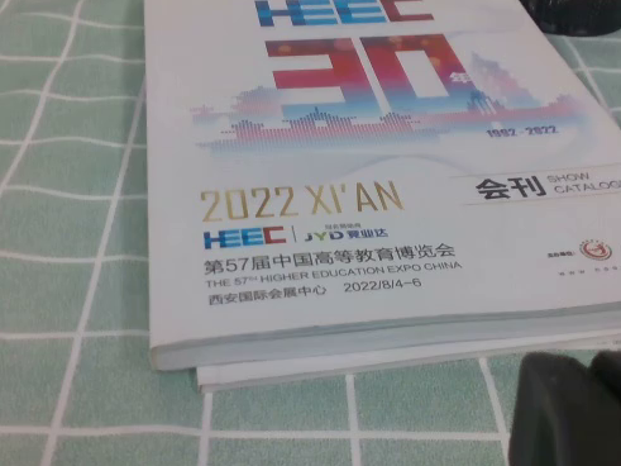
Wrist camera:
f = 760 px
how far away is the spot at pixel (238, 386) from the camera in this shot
26.8 cm
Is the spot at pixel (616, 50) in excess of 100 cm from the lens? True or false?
false
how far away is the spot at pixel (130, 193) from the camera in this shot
34.9 cm
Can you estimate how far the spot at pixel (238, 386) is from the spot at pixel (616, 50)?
33.2 cm
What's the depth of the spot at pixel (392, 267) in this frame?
29.3 cm
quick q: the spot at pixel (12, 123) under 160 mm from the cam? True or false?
false
